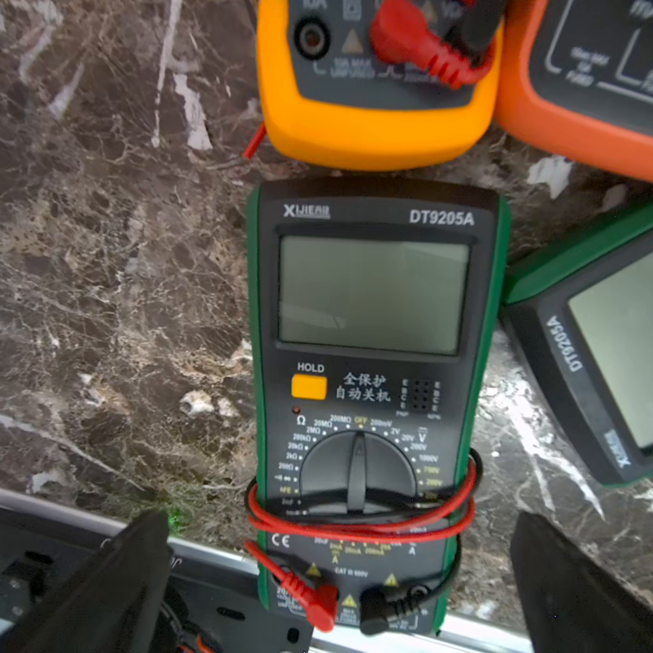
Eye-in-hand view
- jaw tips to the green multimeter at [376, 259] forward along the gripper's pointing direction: 0.05 m
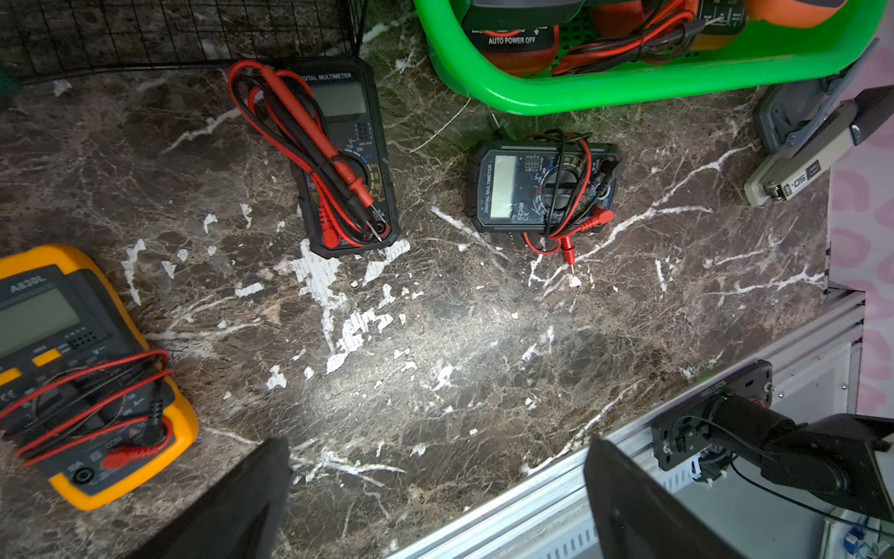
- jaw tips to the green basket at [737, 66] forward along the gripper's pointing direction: 0.18 m
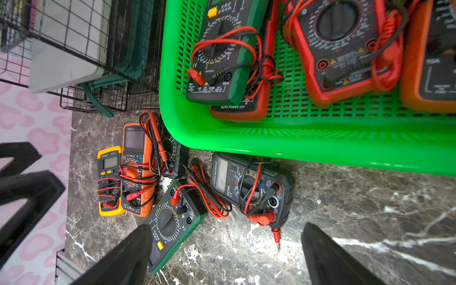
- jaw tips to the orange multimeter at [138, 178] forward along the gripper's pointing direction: 0.18 m
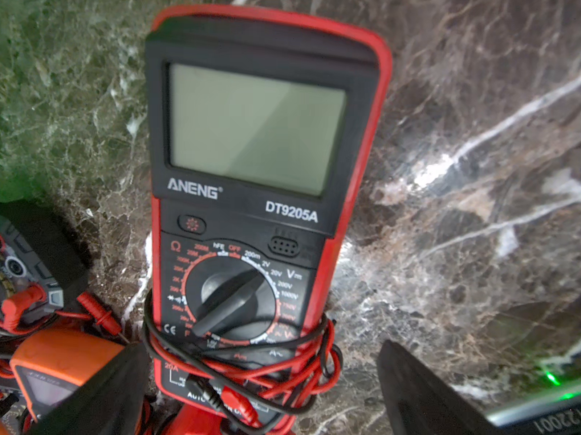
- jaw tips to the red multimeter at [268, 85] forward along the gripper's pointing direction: 0.02 m
